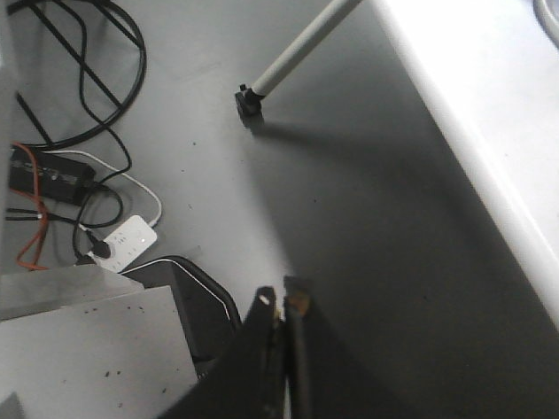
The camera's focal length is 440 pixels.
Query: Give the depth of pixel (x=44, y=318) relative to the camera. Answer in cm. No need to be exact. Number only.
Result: 32
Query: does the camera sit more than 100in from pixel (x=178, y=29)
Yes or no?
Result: No
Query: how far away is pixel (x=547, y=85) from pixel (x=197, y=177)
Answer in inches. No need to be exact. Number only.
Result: 35
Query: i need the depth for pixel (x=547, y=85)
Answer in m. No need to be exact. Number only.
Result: 0.25
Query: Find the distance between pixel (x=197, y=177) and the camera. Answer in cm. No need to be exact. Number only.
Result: 107
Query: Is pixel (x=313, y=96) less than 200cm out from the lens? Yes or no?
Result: Yes
